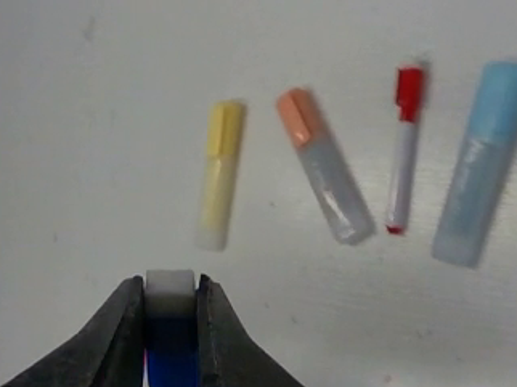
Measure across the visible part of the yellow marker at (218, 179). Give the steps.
Real span ≈ 11.8 cm
Edge pixels: (208, 250), (229, 102)
Apparent span = √((229 − 208)² + (250 − 102)²) = 149 px
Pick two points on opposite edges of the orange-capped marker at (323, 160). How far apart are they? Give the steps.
Real span ≈ 11.7 cm
Edge pixels: (292, 91), (359, 242)
Apparent span = √((359 − 292)² + (242 − 91)²) = 165 px
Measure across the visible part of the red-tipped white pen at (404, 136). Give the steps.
Real span ≈ 10.5 cm
Edge pixels: (394, 234), (412, 66)
Apparent span = √((412 − 394)² + (234 − 66)²) = 169 px
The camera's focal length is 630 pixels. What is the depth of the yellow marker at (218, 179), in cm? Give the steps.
Distance = focal length × real span ÷ apparent span = 630 × 11.8 ÷ 149 = 49.9 cm
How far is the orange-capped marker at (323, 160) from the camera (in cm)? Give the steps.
Distance = focal length × real span ÷ apparent span = 630 × 11.7 ÷ 165 = 44.7 cm
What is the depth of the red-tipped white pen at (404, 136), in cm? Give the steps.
Distance = focal length × real span ÷ apparent span = 630 × 10.5 ÷ 169 = 39.1 cm
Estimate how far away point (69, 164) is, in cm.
65.0
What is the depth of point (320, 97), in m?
0.447
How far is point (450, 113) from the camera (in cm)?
38.3
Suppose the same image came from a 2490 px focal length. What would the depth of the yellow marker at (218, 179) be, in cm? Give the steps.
Distance = focal length × real span ÷ apparent span = 2490 × 11.8 ÷ 149 = 197.2 cm
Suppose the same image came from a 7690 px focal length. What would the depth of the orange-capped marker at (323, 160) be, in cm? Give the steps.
Distance = focal length × real span ÷ apparent span = 7690 × 11.7 ÷ 165 = 545.3 cm
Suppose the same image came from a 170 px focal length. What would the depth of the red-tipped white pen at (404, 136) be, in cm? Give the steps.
Distance = focal length × real span ÷ apparent span = 170 × 10.5 ÷ 169 = 10.6 cm
